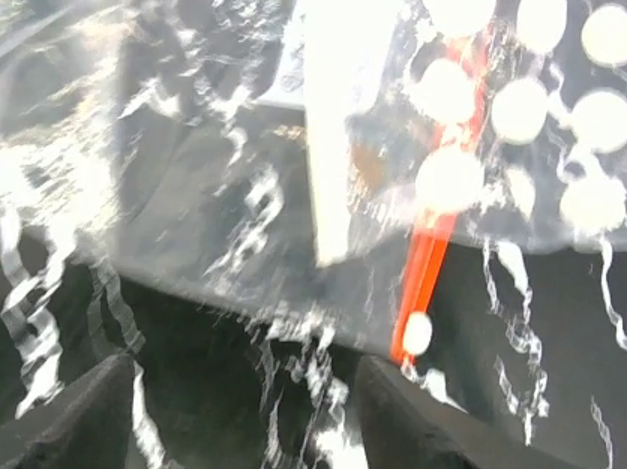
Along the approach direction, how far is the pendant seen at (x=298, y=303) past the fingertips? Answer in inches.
No pendant in view, so I can't say.
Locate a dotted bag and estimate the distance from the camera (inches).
(x=575, y=93), 11.2 in
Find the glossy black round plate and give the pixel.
There isn't a glossy black round plate in this view.
